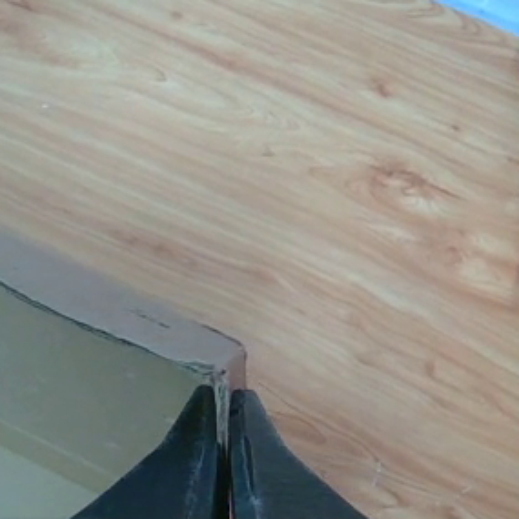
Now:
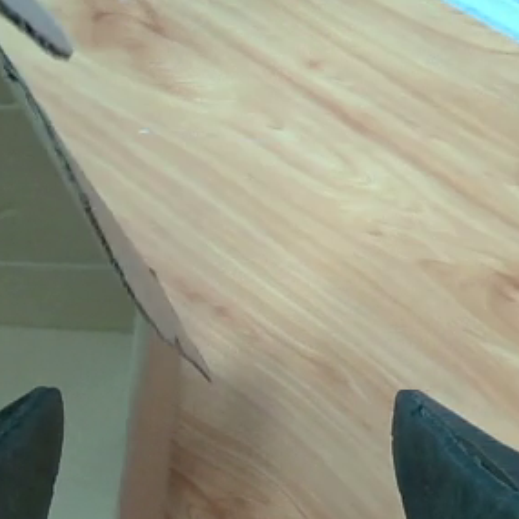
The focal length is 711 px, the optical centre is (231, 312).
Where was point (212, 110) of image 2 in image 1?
[99, 74]
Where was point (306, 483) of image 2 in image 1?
[266, 367]
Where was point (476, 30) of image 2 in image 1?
out of view
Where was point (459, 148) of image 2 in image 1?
[316, 67]
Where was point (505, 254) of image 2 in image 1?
[372, 149]
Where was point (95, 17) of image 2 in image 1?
out of view
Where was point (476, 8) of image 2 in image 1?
out of view
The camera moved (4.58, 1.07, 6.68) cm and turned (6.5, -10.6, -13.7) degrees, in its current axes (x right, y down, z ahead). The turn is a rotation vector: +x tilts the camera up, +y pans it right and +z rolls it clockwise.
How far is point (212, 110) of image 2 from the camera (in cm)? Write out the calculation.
Same point in image 1: (99, 74)
Lens distortion: small
With the camera's turn undone = (99, 74) rotated by (-6.5, 10.6, 13.7) degrees = (281, 154)
Shift in x = 281 - 212 = 69 px
Pixels from centre = 281 - 231 = 50 px
Depth = (focal length × move right - pixels from centre × move ahead) / shift = (711 × 4.58 - 50 × 6.68) / 69 = (3256.38 - 334) / 69 = 2922.38 / 69 = 42.4 cm
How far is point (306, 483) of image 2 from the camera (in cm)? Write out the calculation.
Same point in image 1: (266, 367)
Lens distortion: small
With the camera's turn undone = (266, 367) rotated by (-6.5, 10.6, 13.7) degrees = (376, 474)
Shift in x = 376 - 306 = 70 px
Pixels from centre = 376 - 231 = 145 px
Depth = (focal length × move right - pixels from centre × move ahead) / shift = (711 × 4.58 - 145 × 6.68) / 70 = (3256.38 - 968.6) / 70 = 2287.78 / 70 = 32.7 cm
